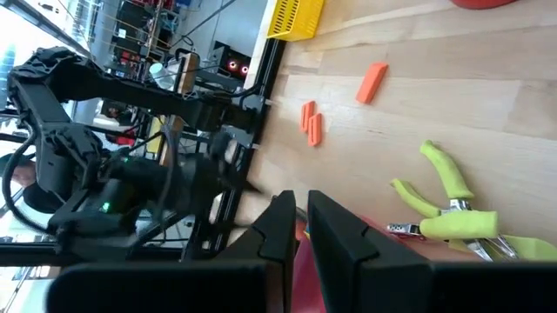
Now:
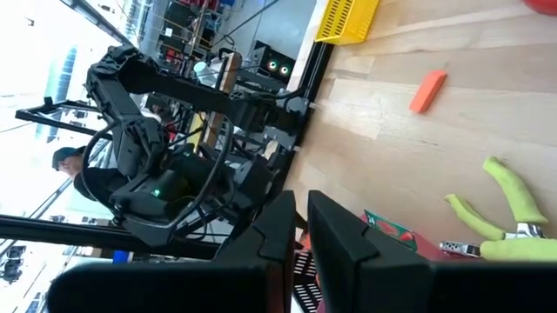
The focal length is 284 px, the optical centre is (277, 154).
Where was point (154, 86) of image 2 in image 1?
[97, 90]
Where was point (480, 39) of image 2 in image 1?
[414, 31]
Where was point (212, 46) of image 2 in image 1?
[170, 47]
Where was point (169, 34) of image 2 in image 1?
[122, 35]
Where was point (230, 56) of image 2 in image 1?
[187, 56]
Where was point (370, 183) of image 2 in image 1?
[324, 174]
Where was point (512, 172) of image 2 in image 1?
[444, 153]
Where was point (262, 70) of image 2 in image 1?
[222, 70]
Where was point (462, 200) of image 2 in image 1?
[405, 184]
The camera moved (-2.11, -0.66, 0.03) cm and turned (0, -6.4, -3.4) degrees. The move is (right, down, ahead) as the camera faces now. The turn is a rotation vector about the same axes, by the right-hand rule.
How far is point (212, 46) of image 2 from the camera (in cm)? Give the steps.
Match in image 1: (170, 47)
Lens distortion: small
With the camera's turn undone = (170, 47) rotated by (0, 6.4, 3.4) degrees = (211, 46)
Parallax in x = 211 − 212 = -1 px, too small to triangulate
Depth by eye ≈ 547.9 cm
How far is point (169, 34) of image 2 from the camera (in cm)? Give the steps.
Match in image 1: (122, 35)
Lens distortion: small
With the camera's turn undone = (122, 35) rotated by (0, 6.4, 3.4) degrees = (168, 33)
Parallax in x = 168 − 169 = -1 px, too small to triangulate
Depth by eye ≈ 505.0 cm
